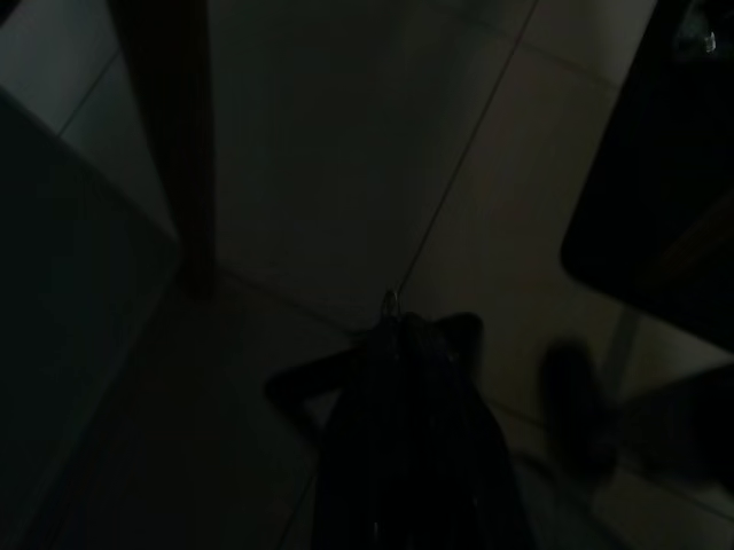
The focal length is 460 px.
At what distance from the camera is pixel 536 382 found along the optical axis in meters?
0.644

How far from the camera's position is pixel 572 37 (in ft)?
2.607

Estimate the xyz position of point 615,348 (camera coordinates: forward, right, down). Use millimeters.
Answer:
(666, 364, 107)

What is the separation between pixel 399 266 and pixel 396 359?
1.907 ft

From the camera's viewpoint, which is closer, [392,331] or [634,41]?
[392,331]

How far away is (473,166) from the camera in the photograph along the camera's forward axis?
717mm

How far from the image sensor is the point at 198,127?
32.4 centimetres

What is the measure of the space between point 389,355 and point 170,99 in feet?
0.885

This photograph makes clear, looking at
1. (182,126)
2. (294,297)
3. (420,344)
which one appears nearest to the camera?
(420,344)

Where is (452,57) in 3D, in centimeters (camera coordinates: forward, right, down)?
(76.8, 14.4, -36.9)

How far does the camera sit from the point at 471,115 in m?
0.743

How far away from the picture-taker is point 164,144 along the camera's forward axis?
330mm

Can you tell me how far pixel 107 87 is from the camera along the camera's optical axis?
2.422 feet

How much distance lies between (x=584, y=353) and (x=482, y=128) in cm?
38.1

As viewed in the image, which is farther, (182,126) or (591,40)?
(591,40)

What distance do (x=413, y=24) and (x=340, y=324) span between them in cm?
53.2

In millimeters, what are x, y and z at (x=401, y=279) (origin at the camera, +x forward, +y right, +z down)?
(664, 50, 4)

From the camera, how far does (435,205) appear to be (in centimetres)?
69.6

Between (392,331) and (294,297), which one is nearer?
(392,331)

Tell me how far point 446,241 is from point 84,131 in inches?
23.50

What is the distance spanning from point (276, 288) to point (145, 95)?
1.260 feet

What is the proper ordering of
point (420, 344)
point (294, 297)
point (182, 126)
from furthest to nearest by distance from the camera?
1. point (294, 297)
2. point (182, 126)
3. point (420, 344)

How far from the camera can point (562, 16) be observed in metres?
0.801
